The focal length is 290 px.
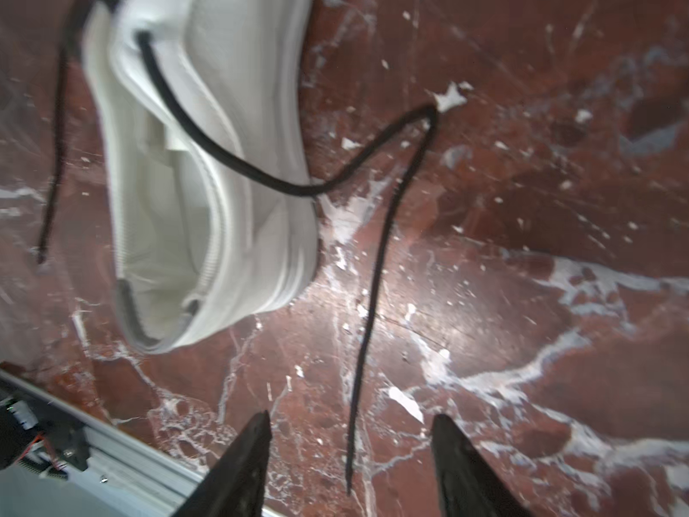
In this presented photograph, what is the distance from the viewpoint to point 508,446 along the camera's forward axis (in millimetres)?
164

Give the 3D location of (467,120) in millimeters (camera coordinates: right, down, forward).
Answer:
(54, -57, 129)

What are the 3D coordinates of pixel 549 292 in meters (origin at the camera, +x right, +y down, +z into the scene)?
(0.097, 0.015, 0.136)

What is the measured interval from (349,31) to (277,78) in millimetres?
41

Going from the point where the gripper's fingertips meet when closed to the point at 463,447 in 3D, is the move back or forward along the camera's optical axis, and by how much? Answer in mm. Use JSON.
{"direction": "back", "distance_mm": 20}

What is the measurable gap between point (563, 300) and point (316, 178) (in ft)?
0.441

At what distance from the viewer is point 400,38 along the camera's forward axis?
0.130 m

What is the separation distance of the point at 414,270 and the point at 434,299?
0.059ft

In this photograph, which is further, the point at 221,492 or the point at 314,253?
the point at 314,253

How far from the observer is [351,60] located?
139 millimetres

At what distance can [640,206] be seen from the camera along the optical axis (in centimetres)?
11.7

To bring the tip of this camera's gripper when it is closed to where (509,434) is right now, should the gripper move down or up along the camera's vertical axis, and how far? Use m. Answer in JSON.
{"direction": "down", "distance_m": 0.041}

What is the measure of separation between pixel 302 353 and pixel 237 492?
0.131 metres

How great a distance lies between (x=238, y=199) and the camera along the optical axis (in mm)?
103

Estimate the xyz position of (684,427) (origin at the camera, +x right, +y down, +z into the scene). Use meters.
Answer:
(0.156, 0.072, 0.132)

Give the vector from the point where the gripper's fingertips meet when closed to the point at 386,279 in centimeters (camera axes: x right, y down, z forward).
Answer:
(2.4, -4.0, 6.9)

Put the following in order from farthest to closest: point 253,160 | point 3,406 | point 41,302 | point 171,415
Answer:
point 3,406 → point 41,302 → point 171,415 → point 253,160

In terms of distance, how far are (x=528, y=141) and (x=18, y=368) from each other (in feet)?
1.850

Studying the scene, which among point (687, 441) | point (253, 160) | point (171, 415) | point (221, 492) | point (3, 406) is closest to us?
point (221, 492)

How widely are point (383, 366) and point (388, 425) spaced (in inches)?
1.61

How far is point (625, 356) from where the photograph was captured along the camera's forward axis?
13.2cm

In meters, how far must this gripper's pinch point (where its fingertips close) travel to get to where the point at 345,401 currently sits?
0.110

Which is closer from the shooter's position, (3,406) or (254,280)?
(254,280)

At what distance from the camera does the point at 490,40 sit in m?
0.119

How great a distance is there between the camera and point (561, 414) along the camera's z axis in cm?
14.9

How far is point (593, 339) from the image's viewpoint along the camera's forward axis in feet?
0.442
